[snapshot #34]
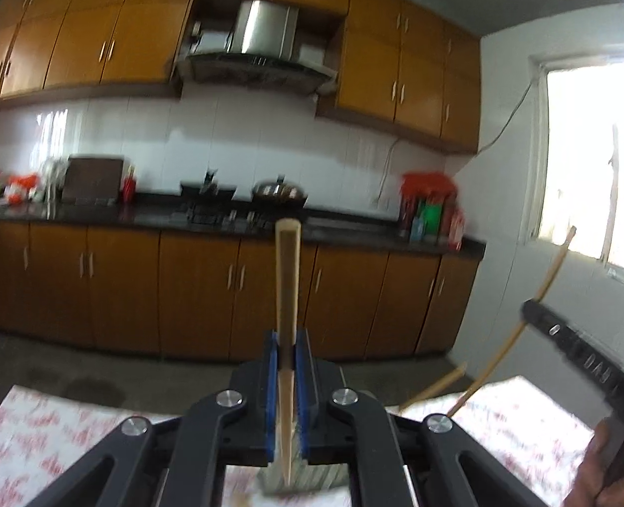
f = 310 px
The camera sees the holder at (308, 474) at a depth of 0.31 m.
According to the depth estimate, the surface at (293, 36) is 1.42 m from the camera.
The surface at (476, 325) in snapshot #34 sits 1.80 m from the camera.
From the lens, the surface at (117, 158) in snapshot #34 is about 1.54 m away.
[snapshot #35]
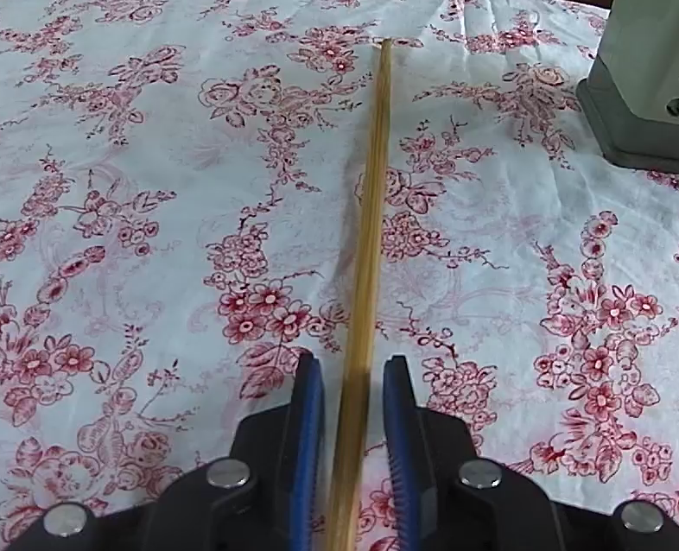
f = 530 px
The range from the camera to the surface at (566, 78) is 0.22 m.
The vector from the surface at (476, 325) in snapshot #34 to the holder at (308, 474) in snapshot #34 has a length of 1.87 m.
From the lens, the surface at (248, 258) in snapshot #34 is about 1.40 m away.
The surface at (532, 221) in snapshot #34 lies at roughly 1.52 m from the camera.
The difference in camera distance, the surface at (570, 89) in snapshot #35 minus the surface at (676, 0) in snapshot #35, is 0.08 m.
